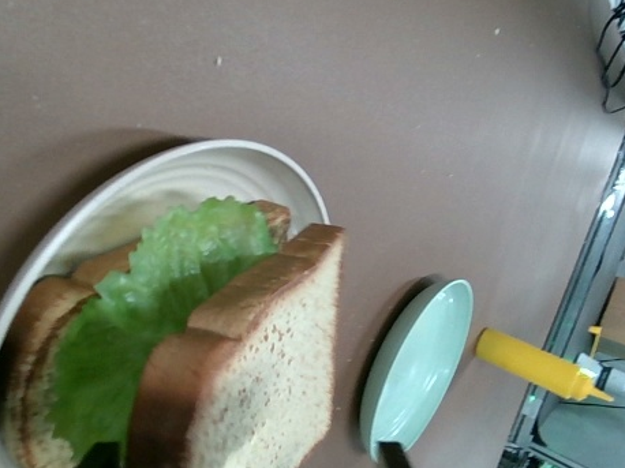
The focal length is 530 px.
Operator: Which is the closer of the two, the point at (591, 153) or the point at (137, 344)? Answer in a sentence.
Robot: Between the point at (591, 153) and the point at (137, 344), the one more in the foreground is the point at (137, 344).
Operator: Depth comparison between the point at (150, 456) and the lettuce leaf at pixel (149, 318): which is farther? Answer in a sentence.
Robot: In terms of distance to the camera, between the point at (150, 456) and the lettuce leaf at pixel (149, 318) the larger belongs to the lettuce leaf at pixel (149, 318).
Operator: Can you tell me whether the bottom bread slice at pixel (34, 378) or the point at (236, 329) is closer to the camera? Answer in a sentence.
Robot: Depth-wise, of the bottom bread slice at pixel (34, 378) and the point at (236, 329), the nearer is the point at (236, 329).
